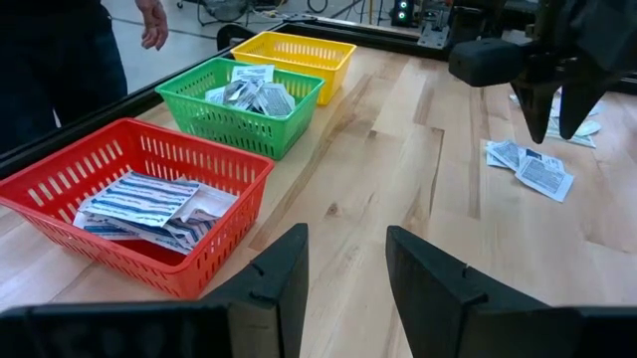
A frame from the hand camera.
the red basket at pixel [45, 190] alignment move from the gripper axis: 0.211 m to the left, then 0.029 m down
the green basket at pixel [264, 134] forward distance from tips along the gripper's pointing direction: 0.219 m
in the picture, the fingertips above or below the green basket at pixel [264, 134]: below
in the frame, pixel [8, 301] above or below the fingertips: below
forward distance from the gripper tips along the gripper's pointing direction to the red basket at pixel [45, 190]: 0.118 m
